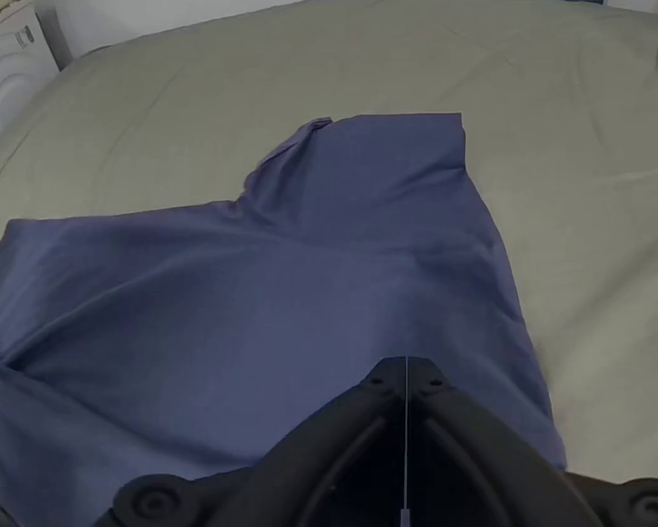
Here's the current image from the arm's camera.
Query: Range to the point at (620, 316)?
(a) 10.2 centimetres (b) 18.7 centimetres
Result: b
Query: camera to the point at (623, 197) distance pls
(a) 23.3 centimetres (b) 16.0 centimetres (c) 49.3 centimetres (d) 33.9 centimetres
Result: a
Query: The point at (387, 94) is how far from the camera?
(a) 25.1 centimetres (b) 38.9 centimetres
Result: b
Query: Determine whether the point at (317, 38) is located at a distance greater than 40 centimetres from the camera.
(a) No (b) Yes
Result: b
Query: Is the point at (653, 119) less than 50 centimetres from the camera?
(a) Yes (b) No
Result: a
